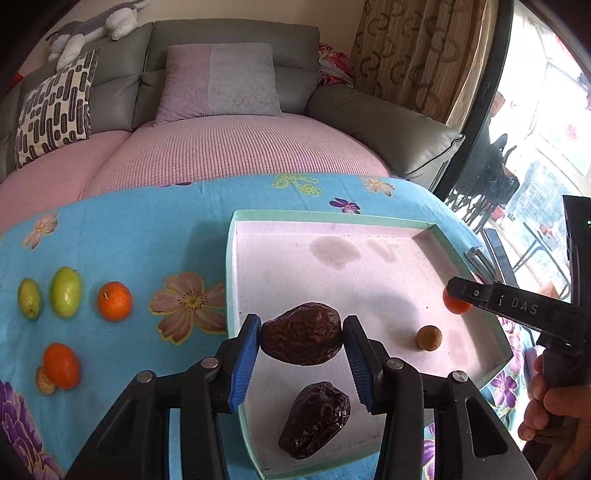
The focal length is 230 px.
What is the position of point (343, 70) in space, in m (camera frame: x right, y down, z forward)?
(0.227, -0.987, 0.853)

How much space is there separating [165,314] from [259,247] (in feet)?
0.377

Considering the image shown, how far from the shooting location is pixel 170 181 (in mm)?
320

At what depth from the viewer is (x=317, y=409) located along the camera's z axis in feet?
0.367

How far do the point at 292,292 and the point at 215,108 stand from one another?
2.049ft

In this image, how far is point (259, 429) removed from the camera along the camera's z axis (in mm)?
120

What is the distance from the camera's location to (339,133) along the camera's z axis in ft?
1.921

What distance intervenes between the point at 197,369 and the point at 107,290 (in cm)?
13.8

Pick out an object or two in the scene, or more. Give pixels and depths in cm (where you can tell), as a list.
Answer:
- mandarin (114, 301): 13.7 cm
- small tan nut-like fruit (44, 382)
- tray (231, 266): 17.5 cm
- dark wrinkled date (301, 339): 10.7 cm
- grey sofa (237, 32)
- blue flowered cloth (147, 229): 21.9 cm

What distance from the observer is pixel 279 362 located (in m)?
0.158

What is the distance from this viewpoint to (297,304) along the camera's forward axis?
196mm

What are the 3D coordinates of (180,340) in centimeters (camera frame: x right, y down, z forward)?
(-9.4, 6.3, 15.3)

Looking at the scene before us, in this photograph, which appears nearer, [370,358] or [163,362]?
[370,358]

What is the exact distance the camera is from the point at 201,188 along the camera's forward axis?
0.946ft

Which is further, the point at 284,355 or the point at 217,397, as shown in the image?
the point at 284,355

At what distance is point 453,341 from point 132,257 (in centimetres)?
35.7

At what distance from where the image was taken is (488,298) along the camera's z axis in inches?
5.13

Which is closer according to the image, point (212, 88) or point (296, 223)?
point (296, 223)
